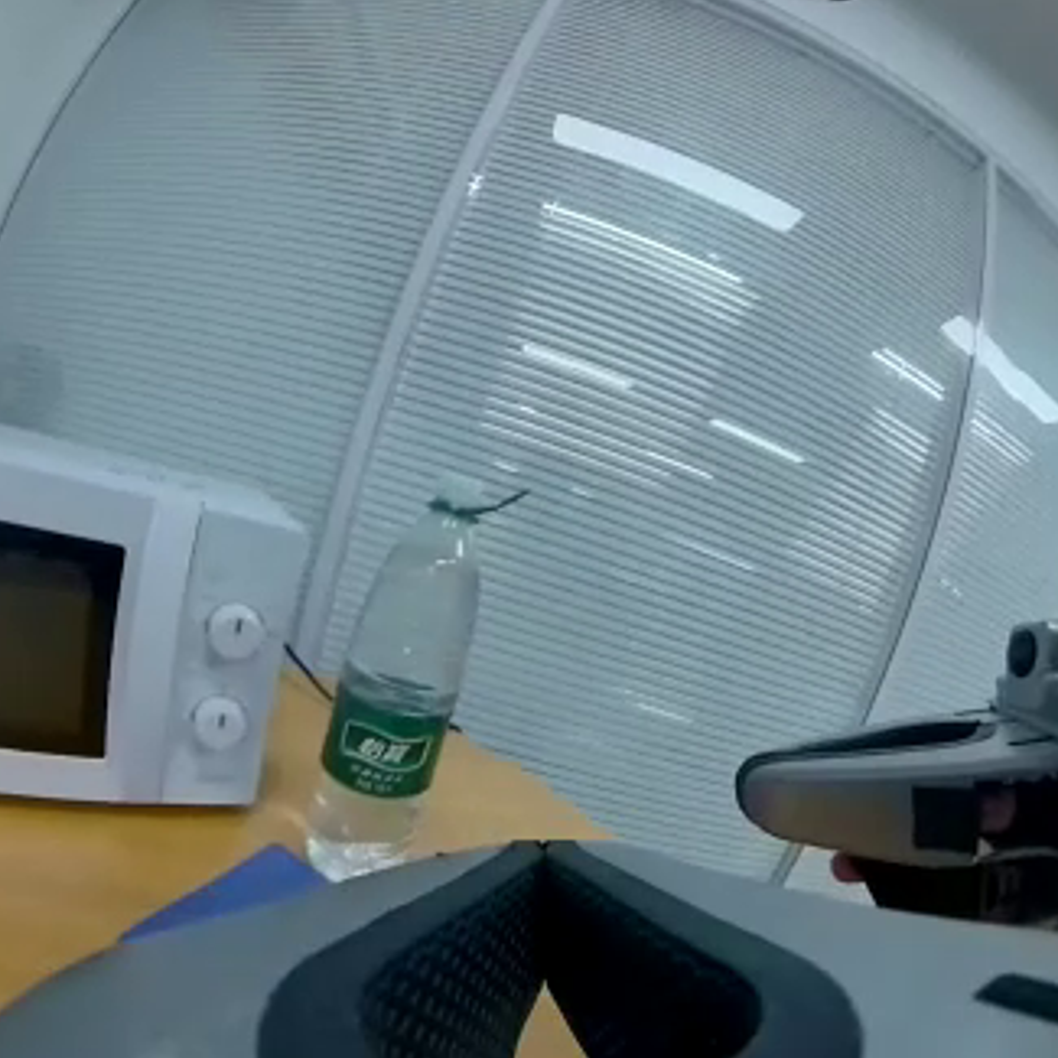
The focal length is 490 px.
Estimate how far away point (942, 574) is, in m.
0.860
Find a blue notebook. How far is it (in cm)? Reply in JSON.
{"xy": [271, 874], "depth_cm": 32.7}
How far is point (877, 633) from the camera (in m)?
0.875
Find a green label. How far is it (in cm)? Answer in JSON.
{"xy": [379, 753], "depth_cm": 32.9}
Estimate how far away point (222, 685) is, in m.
0.334
